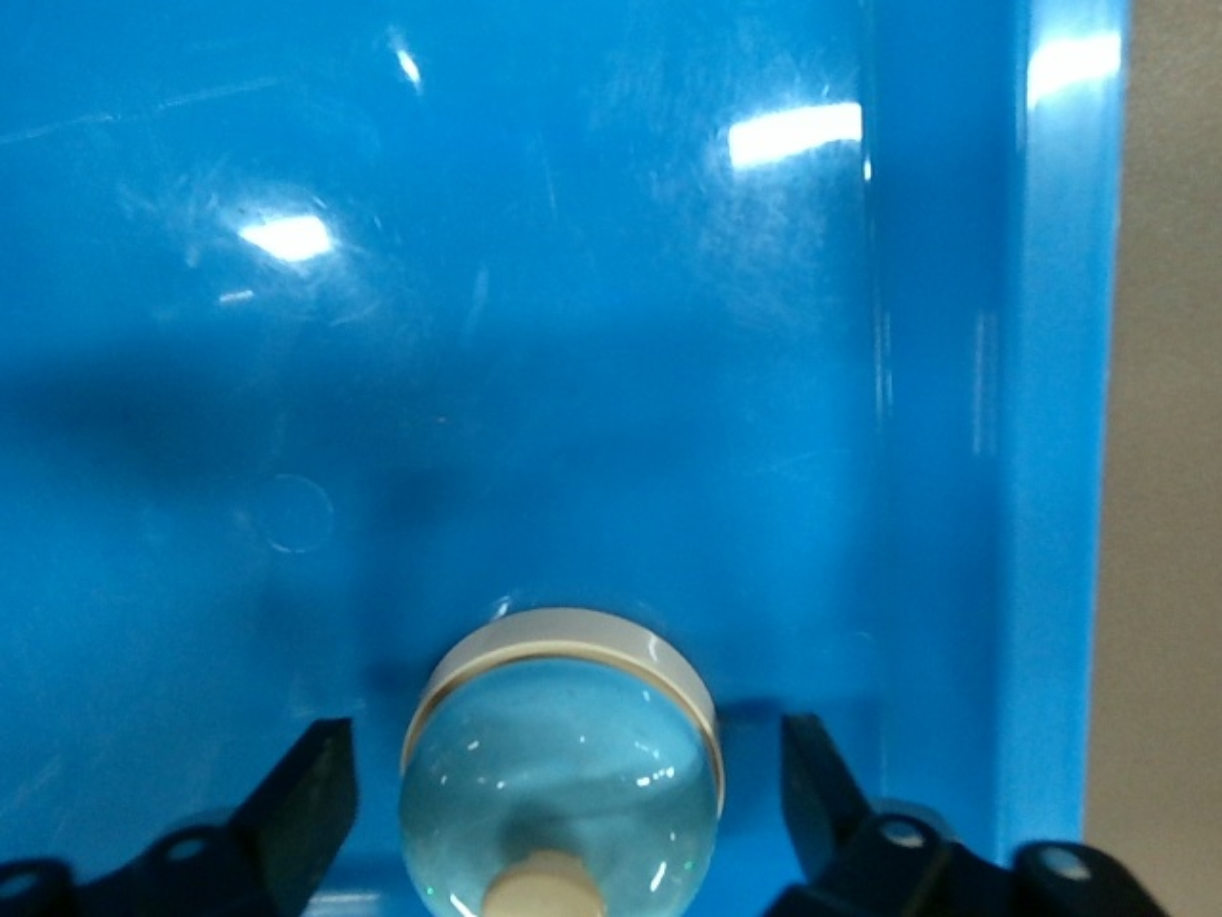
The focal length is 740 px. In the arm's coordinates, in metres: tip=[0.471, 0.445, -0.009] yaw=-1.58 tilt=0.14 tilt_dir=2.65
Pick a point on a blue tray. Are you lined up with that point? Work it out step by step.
Blue tray: pixel (426, 319)
Where the gripper would land: (566, 730)
Offset right in the picture ≈ -0.021 m
Offset up in the picture ≈ 0.090 m
Picture right, in the arm's axes = (cos(yaw), sin(yaw)) = (cos(-1.58), sin(-1.58)) = (-0.009, -1.000)
Picture up, in the arm's axes = (-sin(yaw), cos(yaw)) = (1.000, -0.009)
Move = offset right × picture right + offset up × picture up = -0.021 × (-0.009, -1.000) + 0.090 × (1.000, -0.009) = (0.090, 0.020) m
Goal = tip + move = (0.471, 0.445) + (0.090, 0.020) = (0.561, 0.465) m
Distance to move = √(0.090² + 0.020²) = 0.092 m
Lined up (within 0.02 m)? 0.092 ≥ 0.02, so no
